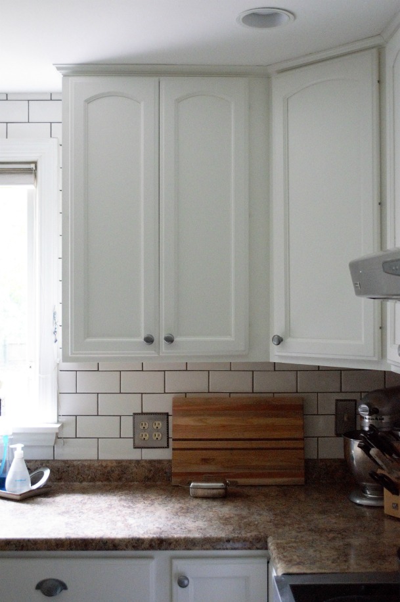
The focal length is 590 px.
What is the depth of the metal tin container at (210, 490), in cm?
206.2
